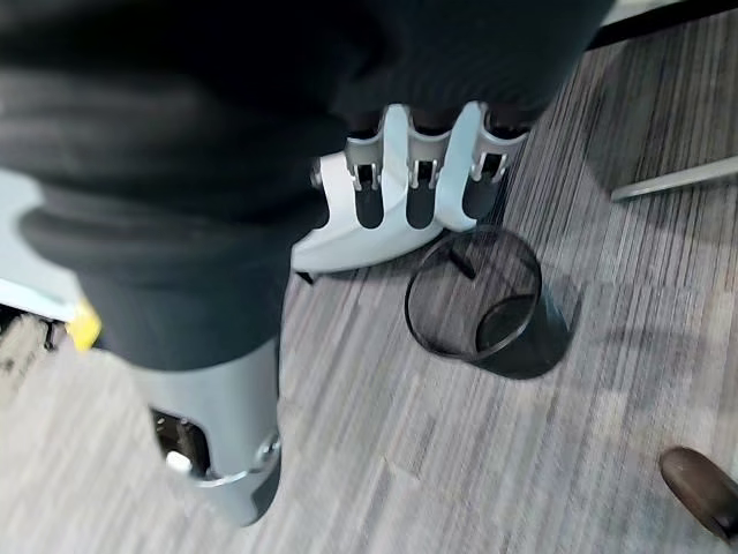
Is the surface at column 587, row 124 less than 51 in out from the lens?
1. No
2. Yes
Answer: 2.
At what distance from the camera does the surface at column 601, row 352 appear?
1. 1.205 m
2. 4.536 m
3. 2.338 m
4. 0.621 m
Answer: 4.
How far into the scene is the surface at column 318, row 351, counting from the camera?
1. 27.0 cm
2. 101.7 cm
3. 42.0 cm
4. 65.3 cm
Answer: 2.
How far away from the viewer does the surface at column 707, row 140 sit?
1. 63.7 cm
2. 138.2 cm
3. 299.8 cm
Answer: 1.
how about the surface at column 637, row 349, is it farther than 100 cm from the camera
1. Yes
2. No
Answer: 2.
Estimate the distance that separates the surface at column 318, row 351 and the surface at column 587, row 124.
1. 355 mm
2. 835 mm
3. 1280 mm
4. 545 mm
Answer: 2.
